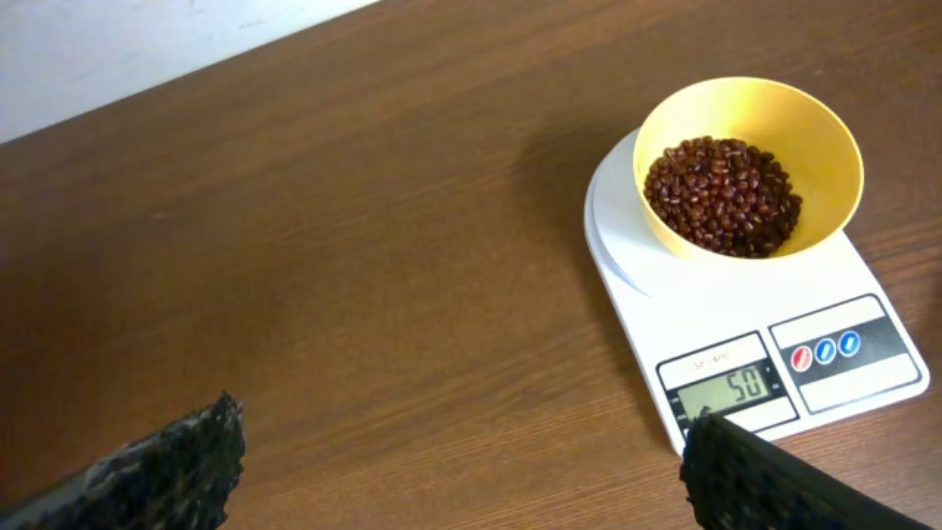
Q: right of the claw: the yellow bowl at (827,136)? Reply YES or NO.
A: YES.
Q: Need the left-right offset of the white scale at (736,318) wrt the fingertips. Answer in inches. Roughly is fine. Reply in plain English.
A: To be in line with the white scale at (736,318), the fingertips should slide 7 inches right.
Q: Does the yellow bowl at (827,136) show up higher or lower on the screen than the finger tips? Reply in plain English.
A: In the photo, the yellow bowl at (827,136) appears higher than the finger tips.
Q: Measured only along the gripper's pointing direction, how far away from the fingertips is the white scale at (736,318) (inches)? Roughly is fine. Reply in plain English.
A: Ignoring sideways offset, the white scale at (736,318) is ahead of the fingertips along the gripper's axis by 7 inches.
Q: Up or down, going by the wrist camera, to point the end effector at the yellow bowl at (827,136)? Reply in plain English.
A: In image space, the end effector points at the yellow bowl at (827,136) after moving up.
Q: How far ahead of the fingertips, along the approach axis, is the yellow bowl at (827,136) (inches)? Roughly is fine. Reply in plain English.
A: Depth-wise, along the approach, the yellow bowl at (827,136) lies in front of the fingers by 8 inches.
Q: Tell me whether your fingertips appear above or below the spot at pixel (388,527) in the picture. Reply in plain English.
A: In the picture, the fingertips are above the spot at pixel (388,527).
